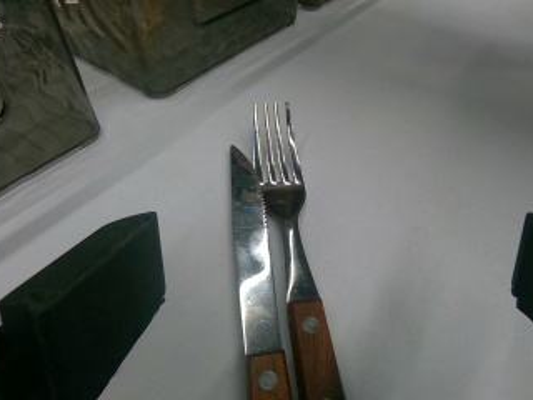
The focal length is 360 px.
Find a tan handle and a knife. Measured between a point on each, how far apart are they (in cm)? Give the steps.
Tan handle: at (313, 349), depth ≈ 12.2 cm
Knife: at (267, 364), depth ≈ 11.8 cm
Gap across the image ≈ 1.6 cm
Depth gap = 12.2 − 11.8 = 0.4 cm
Distance = √(gap across the image² + depth gap²) = √(1.6² + 0.4²) = 1.6 cm
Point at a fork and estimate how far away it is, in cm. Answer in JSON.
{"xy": [277, 162], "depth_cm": 19.2}
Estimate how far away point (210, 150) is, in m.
0.19
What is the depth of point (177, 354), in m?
0.13
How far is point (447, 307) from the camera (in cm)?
14.9
